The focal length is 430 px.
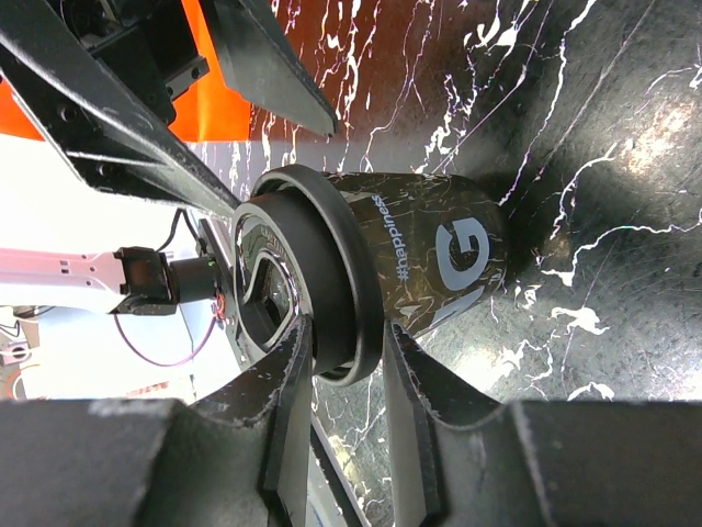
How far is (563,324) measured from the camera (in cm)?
18.6

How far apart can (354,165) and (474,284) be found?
156 millimetres

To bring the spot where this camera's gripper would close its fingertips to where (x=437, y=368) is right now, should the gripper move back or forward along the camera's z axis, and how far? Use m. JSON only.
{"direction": "back", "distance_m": 0.054}

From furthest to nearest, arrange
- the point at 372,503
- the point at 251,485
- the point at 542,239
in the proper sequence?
the point at 372,503
the point at 542,239
the point at 251,485

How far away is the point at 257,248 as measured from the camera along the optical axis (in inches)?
6.71

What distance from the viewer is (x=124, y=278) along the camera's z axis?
1.713ft

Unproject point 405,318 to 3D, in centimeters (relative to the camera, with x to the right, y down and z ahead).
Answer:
(1.8, 1.8, 15.4)

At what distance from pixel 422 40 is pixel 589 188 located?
12.4cm

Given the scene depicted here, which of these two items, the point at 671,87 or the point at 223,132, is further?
the point at 223,132

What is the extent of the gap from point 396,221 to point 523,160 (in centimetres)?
7.7

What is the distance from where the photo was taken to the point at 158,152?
0.540 feet

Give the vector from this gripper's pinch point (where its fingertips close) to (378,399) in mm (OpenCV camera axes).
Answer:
(19, 79, 173)

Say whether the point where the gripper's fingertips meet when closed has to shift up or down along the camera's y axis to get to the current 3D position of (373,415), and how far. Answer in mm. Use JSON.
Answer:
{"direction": "down", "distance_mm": 95}

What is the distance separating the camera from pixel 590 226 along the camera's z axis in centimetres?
16.9

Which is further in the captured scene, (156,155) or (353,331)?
(156,155)

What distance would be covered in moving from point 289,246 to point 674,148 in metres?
0.132

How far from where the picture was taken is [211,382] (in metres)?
0.825

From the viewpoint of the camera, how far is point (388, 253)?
14.7 cm

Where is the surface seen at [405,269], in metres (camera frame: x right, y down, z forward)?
(0.017, 0.000, 0.150)

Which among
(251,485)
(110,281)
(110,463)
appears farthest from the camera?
(110,281)

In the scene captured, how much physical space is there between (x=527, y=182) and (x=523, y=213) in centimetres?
1.4

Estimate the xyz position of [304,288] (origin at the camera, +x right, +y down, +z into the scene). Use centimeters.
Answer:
(-1.6, 0.6, 13.7)

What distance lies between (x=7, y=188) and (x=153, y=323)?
35.7cm

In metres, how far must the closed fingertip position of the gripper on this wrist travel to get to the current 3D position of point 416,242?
0.038

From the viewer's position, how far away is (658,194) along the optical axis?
0.483 ft

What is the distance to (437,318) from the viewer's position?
16.9 centimetres

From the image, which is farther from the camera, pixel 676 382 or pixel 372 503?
pixel 372 503
